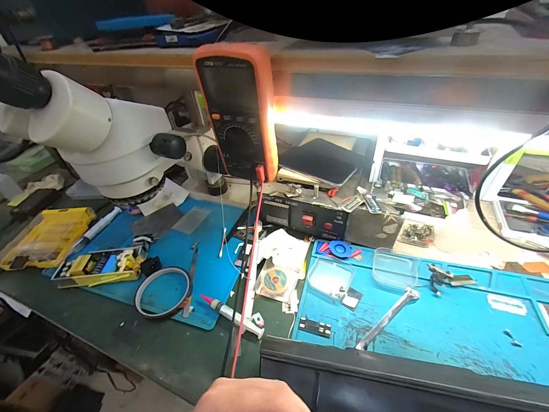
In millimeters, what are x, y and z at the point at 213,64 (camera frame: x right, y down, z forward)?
(-69, -159, 276)

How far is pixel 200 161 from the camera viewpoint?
442 millimetres

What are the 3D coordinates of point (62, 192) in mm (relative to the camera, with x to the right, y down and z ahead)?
(-524, -33, 604)

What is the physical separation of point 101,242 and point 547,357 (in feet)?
2.338

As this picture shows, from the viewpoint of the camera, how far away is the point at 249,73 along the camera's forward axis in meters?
0.268

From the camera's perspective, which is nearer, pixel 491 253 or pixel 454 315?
pixel 454 315

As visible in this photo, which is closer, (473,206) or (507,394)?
(507,394)

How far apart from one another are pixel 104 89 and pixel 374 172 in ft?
1.996

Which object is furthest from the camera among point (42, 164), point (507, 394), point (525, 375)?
point (42, 164)

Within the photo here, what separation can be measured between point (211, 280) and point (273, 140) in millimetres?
250

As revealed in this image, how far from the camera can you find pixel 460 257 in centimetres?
41.5

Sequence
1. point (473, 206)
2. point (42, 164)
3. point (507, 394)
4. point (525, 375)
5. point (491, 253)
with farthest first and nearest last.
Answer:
point (42, 164)
point (473, 206)
point (491, 253)
point (525, 375)
point (507, 394)

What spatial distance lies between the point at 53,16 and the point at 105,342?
568mm

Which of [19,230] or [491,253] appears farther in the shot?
[19,230]

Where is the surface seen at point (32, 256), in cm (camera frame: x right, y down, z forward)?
(-44.5, 9.2, 45.0)

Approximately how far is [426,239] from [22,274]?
742mm

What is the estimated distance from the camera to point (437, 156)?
0.502 meters

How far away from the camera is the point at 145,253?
1.505 ft

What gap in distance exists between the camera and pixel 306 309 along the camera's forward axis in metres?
0.361

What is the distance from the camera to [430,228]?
44.6cm

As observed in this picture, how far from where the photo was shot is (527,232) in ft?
1.376

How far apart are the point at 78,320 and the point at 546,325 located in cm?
65.1

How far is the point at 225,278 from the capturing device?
411mm
